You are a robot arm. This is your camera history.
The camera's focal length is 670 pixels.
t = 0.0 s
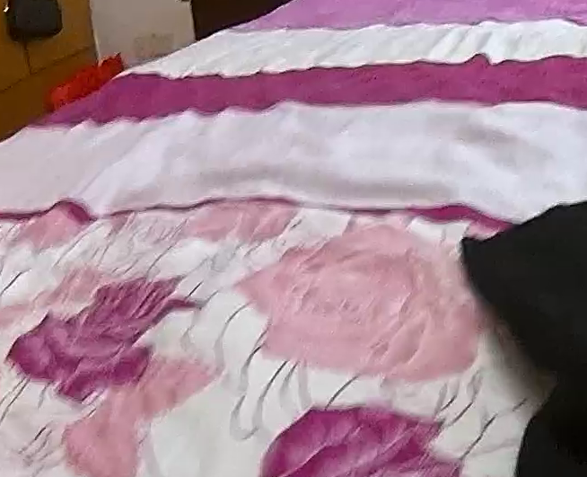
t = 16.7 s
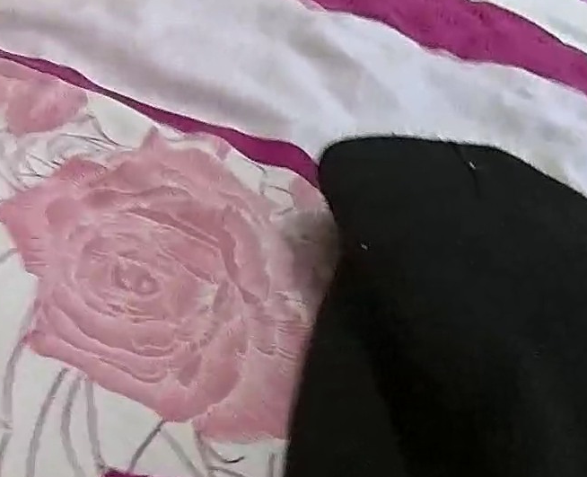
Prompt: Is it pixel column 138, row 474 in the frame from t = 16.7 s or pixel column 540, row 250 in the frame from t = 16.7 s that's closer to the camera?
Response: The nearer one is pixel column 138, row 474 in the frame from t = 16.7 s.

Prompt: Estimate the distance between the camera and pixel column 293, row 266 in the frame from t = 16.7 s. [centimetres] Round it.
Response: About 23 centimeters.

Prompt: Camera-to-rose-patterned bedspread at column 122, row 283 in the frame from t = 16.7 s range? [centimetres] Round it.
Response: About 20 centimeters.

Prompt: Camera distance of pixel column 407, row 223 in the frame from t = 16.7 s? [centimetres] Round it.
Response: Approximately 21 centimeters.

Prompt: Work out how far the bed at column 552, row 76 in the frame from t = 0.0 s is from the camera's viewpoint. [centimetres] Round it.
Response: The depth is 57 centimeters.

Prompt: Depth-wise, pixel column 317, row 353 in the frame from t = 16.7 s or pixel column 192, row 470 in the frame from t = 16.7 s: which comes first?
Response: That would be pixel column 192, row 470 in the frame from t = 16.7 s.

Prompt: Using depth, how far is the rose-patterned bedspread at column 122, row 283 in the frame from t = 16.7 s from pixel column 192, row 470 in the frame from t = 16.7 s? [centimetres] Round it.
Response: Straight line: 6 centimeters.

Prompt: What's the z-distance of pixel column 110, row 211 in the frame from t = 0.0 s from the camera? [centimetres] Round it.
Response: The camera is 44 centimeters from pixel column 110, row 211 in the frame from t = 0.0 s.

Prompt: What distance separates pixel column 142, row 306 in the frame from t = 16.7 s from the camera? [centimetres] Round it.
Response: Roughly 19 centimeters from the viewpoint.

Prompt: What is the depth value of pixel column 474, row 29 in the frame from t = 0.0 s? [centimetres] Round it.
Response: Roughly 82 centimeters.

